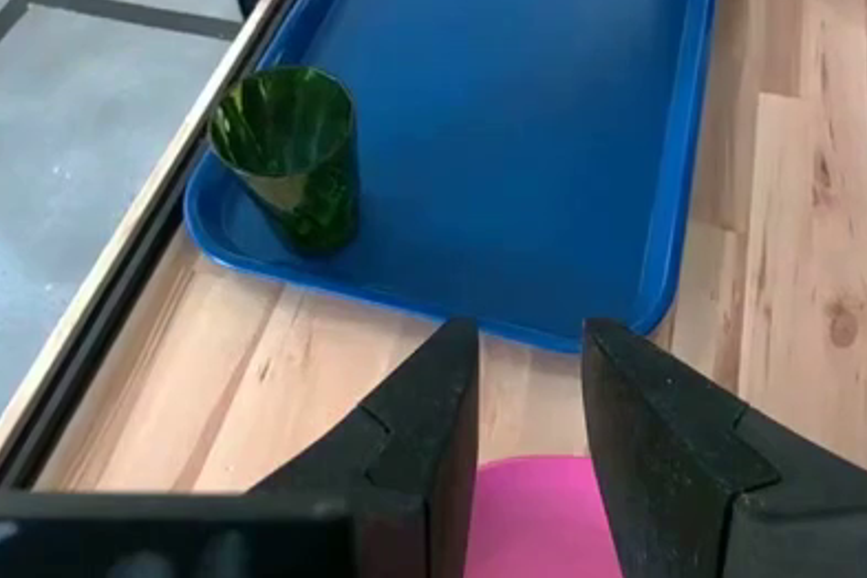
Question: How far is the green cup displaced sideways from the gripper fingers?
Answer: About 137 mm to the left, I think.

